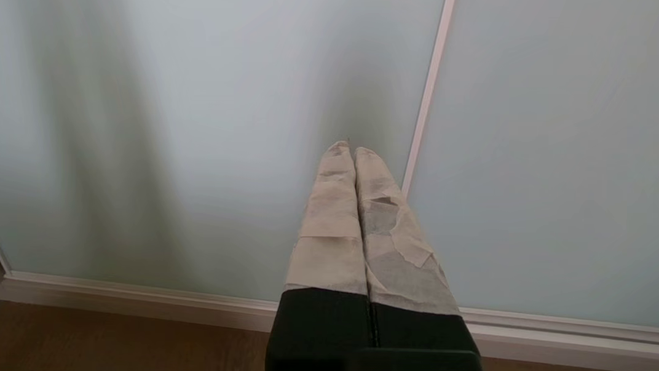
please estimate depth for the floor at (72, 338)
Answer in a sentence.
The depth of the floor at (72, 338) is 0.794 m.
What distance separates the spot at (172, 86) from the floor at (72, 338)? Answer in a sentence.
A straight line from the spot at (172, 86) to the floor at (72, 338) would be 0.602 m long.
Would you say the spot at (280, 110) is behind the spot at (148, 368), depth-wise, from the camera's view? Answer yes or no.
no
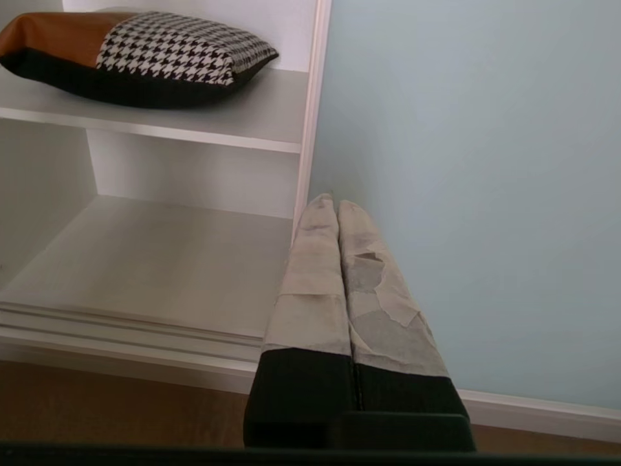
please estimate depth for the spot at (484, 201)
Answer in a sentence.
The depth of the spot at (484, 201) is 0.603 m.
What distance separates the spot at (521, 375) from the brown floor at (40, 408)? Answer in a sentence.
A straight line from the spot at (521, 375) to the brown floor at (40, 408) would be 0.933 m long.
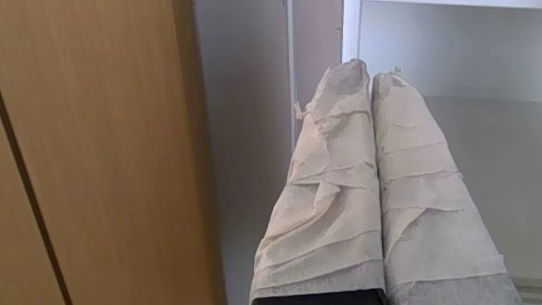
please estimate depth for the spot at (6, 189)
Answer in a sentence.
The depth of the spot at (6, 189) is 0.502 m.
What distance separates the spot at (95, 50) from the spot at (114, 280)? Answer in a sentence.
A straight line from the spot at (95, 50) to the spot at (114, 280) would be 0.230 m long.
